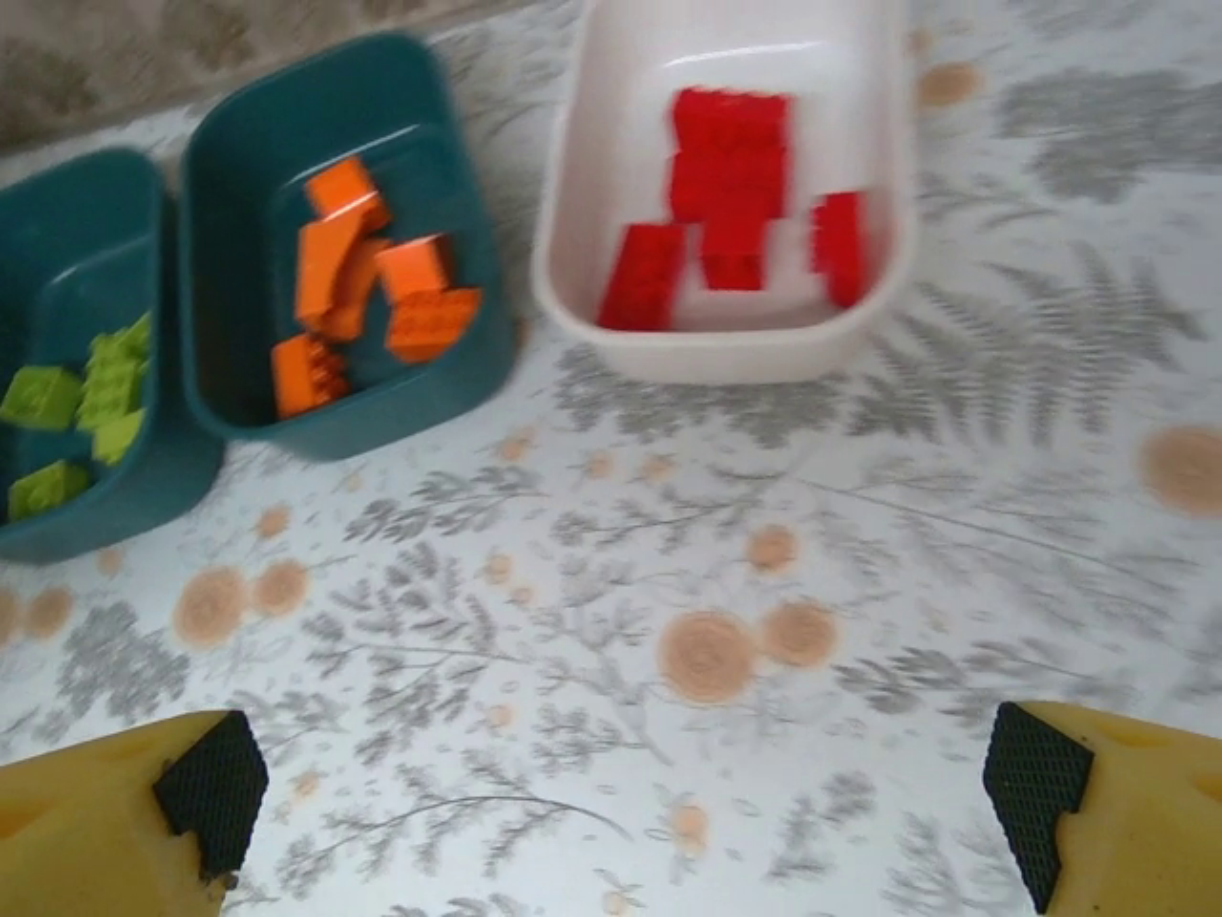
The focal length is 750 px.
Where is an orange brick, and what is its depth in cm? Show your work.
Position in the image: (413, 266)
Edge pixels: (383, 278), (449, 259)
Span in the image = √((449 - 383)² + (278 - 259)²) = 69 px
Actual span ≈ 3.8 cm
Distance = focal length × actual span / span in the image = 750 × 3.8 / 69 = 41.3 cm
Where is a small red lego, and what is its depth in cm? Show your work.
Position in the image: (638, 300)
Edge pixels: (614, 270), (677, 284)
Span in the image = √((677 - 614)² + (284 - 270)²) = 65 px
Actual span ≈ 3.3 cm
Distance = focal length × actual span / span in the image = 750 × 3.3 / 65 = 38.1 cm
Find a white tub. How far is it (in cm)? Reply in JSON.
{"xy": [829, 52], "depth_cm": 41.9}
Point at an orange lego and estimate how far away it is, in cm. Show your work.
Position in the image: (340, 190)
Edge pixels: (321, 217), (373, 187)
Span in the image = √((373 - 321)² + (217 - 187)²) = 60 px
Actual span ≈ 3.5 cm
Distance = focal length × actual span / span in the image = 750 × 3.5 / 60 = 43.8 cm
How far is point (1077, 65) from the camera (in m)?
0.391
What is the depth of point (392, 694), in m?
0.348
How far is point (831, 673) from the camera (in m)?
0.308
